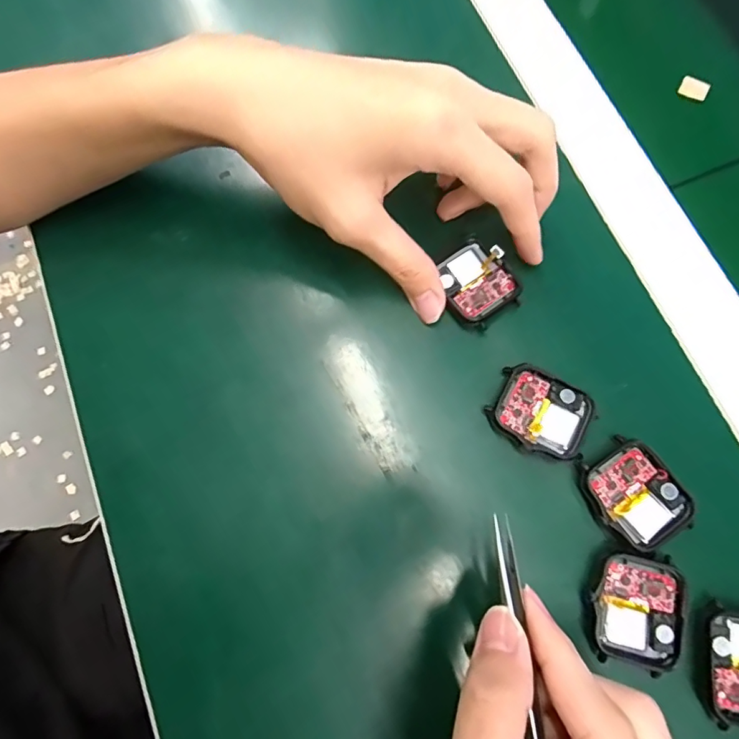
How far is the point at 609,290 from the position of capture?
336mm

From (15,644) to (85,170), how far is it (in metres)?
0.307

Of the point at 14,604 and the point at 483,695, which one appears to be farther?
the point at 14,604

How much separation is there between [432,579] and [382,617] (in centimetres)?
3.1

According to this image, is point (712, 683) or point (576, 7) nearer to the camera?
point (712, 683)

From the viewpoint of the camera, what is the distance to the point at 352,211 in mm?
211

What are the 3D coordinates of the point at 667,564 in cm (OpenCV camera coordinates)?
(13.1, 8.6, 21.0)

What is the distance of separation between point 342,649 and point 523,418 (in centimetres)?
14.3

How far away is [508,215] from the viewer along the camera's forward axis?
0.219m

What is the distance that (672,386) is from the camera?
12.92 inches

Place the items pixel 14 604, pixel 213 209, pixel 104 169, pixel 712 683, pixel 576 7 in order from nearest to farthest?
1. pixel 712 683
2. pixel 104 169
3. pixel 213 209
4. pixel 14 604
5. pixel 576 7

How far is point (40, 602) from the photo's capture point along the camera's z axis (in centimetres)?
33.5

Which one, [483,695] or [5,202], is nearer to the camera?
[483,695]

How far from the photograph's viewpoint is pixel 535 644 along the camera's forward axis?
0.562 ft

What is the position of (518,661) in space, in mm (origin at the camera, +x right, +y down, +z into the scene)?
(51, 100, 163)

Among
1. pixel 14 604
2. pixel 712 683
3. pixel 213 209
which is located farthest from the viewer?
pixel 14 604

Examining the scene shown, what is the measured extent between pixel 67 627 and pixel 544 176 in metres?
0.417

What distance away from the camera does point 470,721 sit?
0.151 meters

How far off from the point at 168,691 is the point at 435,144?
26.9 cm

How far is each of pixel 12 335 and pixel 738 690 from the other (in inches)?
50.70

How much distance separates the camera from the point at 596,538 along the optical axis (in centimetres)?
22.7

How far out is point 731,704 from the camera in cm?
19.7

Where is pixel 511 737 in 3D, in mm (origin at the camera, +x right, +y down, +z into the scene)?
(44, 114, 147)
